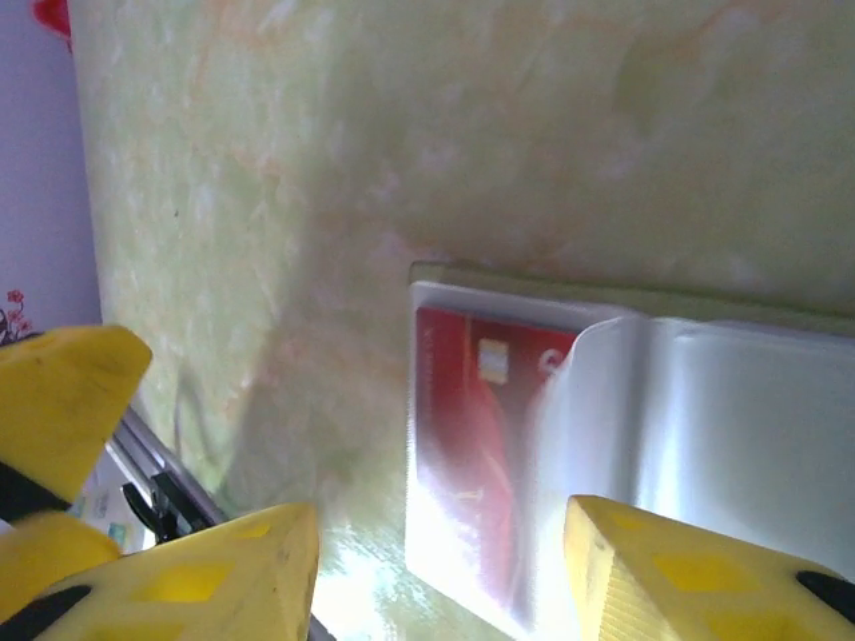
Fingertips to the red credit card @ x=482, y=370, what's the distance?
A: 2.6 cm
B: 9.9 cm
C: 5.1 cm
C
